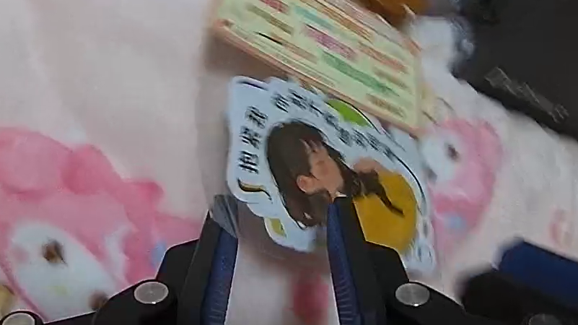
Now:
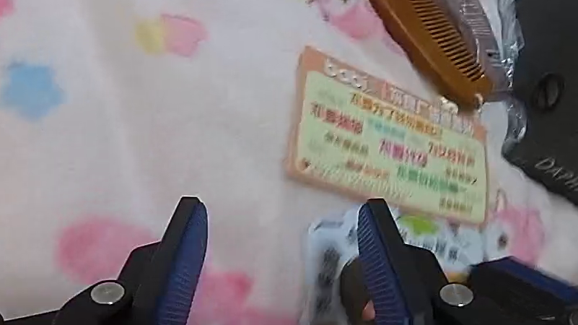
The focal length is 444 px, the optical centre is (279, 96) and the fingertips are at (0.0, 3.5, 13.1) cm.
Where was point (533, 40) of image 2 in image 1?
out of view
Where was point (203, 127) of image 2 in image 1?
[112, 40]
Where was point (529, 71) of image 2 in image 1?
out of view
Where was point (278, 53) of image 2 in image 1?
out of view
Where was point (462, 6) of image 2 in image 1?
out of view
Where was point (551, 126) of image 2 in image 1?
[501, 40]
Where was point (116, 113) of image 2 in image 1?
[31, 35]
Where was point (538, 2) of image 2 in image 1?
out of view
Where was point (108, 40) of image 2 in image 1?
out of view
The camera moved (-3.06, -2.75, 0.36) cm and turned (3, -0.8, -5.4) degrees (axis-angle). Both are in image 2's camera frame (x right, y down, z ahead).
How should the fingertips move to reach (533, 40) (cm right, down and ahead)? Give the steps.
Match in image 1: out of view, so can't triangulate
Estimated depth ≈ 26.1 cm
Right of the camera ≈ 17.0 cm
Down from the camera ≈ -3.8 cm
Offset = (right, down, depth) − fingertips = (17.0, -3.8, 26.1) − (0.0, 3.5, 13.1) = (17.0, -7.3, 13.0) cm
Between the fingers? no
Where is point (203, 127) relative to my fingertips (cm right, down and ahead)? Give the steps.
Match in image 1: (112, 40)
Lens distortion: too large to triangulate
Estimated depth ≈ 14.9 cm
Right of the camera = (x − centre x) × depth / focal length = (203 − 279) × 14.9 / 444 = -2.6 cm
Down from the camera = (y − centre y) × depth / focal length = (127 − 96) × 14.9 / 444 = 1.0 cm
Offset = (right, down, depth) − fingertips = (-2.6, 1.0, 14.9) − (0.0, 3.5, 13.1) = (-2.6, -2.5, 1.8) cm
Between the fingers? no
